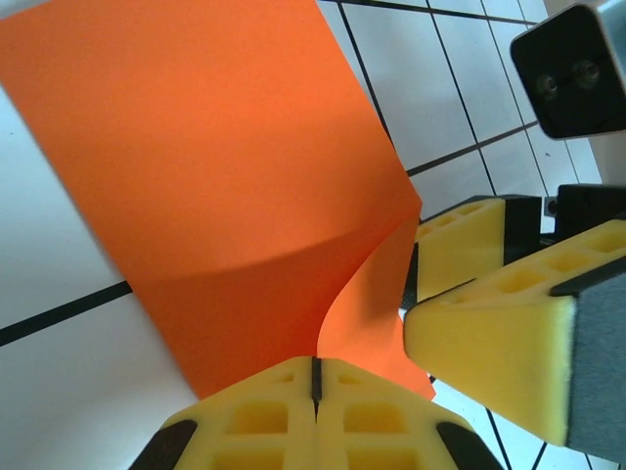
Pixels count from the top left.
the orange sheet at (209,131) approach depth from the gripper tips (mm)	68
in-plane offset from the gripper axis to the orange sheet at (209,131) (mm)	37 to the left and 45 up
